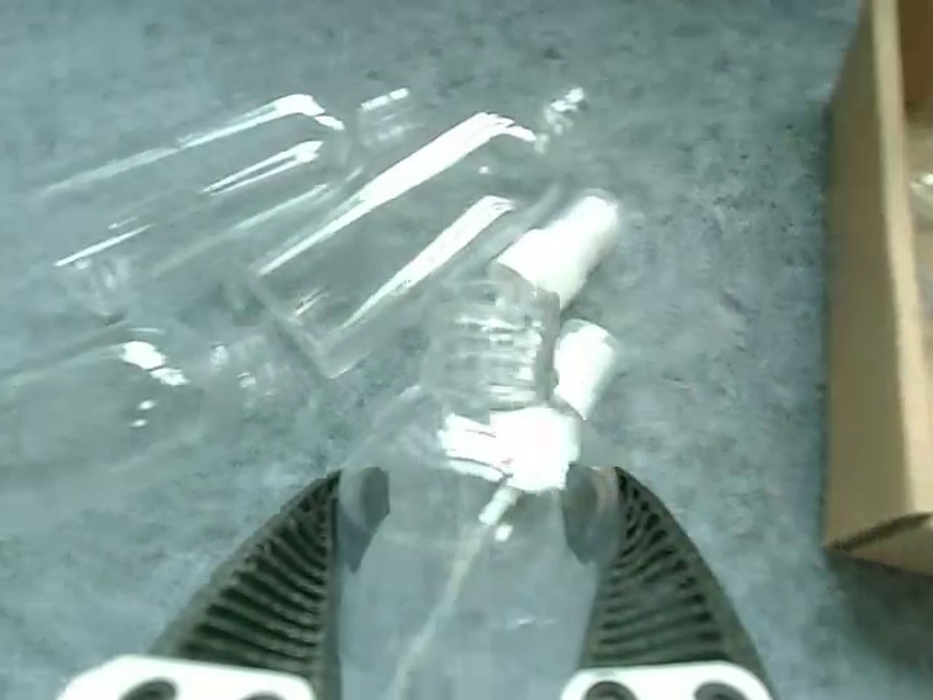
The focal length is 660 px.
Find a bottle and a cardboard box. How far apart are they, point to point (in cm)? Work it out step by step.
Bottle: at (477, 511), depth ≈ 10.9 cm
Cardboard box: at (879, 487), depth ≈ 13.6 cm
Offset in the image plane ≈ 8.3 cm
Depth offset = 13.6 − 10.9 = 2.7 cm
Distance = √(offset in the image plane² + depth offset²) = √(8.3² + 2.7²) = 8.7 cm
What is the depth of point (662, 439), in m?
0.175
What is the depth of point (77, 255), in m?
0.211
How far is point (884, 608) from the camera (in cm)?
15.5
